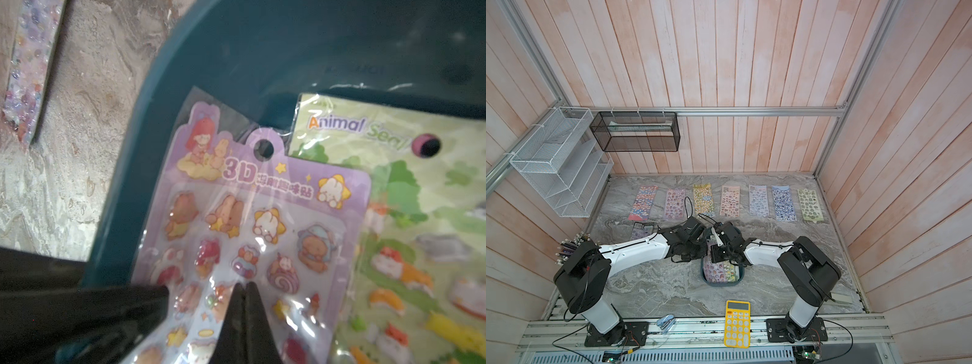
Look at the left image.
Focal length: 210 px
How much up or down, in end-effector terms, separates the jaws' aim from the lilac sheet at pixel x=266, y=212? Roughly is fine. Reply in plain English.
About 3 centimetres up.
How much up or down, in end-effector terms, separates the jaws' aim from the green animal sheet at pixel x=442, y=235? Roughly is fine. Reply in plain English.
About 4 centimetres up.
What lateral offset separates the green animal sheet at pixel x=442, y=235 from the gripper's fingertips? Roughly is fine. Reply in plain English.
7 centimetres to the right.
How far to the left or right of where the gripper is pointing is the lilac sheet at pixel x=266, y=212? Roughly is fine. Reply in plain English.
Should be 1 centimetre to the right.
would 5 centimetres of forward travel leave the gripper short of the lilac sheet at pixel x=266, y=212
Nope
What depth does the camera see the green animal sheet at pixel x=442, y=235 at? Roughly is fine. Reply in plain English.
7 centimetres or so.
